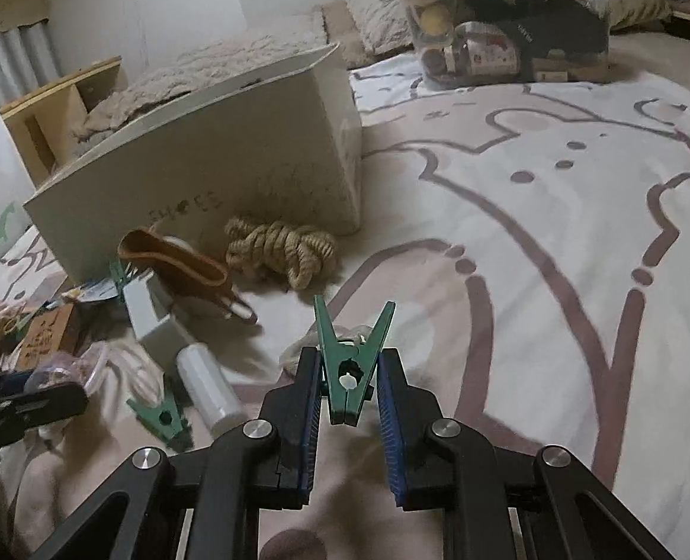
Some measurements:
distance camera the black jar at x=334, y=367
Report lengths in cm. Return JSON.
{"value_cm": null}
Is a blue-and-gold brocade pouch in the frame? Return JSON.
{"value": false}
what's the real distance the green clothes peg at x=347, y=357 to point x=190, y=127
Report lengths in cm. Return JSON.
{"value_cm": 17.9}
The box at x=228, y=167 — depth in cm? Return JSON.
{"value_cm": 22.4}
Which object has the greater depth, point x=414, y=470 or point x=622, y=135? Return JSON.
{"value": "point x=622, y=135"}
